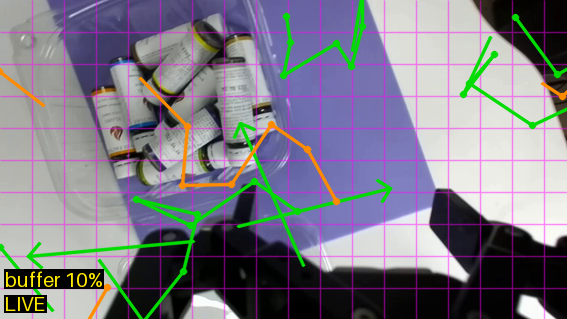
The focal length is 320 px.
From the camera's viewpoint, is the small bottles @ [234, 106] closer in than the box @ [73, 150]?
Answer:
yes
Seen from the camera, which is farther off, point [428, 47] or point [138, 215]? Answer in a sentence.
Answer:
Checking point [428, 47] against point [138, 215], the farther from the camera turns out to be point [138, 215].
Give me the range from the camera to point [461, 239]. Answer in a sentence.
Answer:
In camera coordinates, point [461, 239] has a depth of 13.4 cm.
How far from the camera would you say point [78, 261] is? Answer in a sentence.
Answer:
Point [78, 261] has a depth from the camera of 31.8 cm.
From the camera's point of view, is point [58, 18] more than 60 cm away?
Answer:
no
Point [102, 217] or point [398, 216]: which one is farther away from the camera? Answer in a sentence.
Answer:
Between point [102, 217] and point [398, 216], the object deeper in the scene is point [102, 217].
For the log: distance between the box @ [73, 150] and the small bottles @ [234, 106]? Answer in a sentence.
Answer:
The straight-line distance between the box @ [73, 150] and the small bottles @ [234, 106] is 18.0 cm.
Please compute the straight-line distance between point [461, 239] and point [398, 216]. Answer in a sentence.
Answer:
Point [461, 239] and point [398, 216] sit about 13.8 cm from each other.
